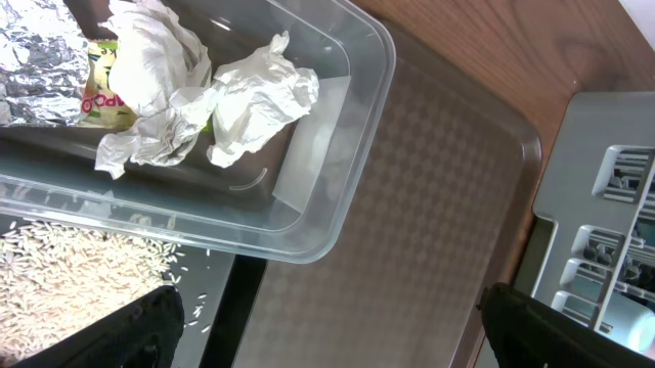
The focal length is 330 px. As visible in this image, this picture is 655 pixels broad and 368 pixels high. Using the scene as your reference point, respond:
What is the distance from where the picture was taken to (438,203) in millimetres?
344

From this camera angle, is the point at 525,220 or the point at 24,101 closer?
the point at 24,101

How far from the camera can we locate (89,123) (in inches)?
7.48

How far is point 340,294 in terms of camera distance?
30.5 centimetres

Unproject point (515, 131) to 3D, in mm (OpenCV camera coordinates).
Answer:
(212, -61, 378)

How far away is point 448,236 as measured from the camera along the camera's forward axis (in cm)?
35.8

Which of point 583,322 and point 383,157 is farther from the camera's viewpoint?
point 583,322

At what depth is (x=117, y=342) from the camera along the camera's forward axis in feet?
0.222

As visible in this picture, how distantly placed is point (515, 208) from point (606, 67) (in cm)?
24.6

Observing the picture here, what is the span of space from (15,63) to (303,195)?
16.5 cm

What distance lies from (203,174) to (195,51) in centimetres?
8.3

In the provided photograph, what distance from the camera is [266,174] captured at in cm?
25.4

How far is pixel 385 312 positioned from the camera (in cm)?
33.4

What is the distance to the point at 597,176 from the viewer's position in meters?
0.376

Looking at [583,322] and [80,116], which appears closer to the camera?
[80,116]

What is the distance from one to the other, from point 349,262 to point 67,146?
0.225 m

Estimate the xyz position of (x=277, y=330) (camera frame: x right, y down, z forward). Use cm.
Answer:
(-4.4, 12.4, 28.1)
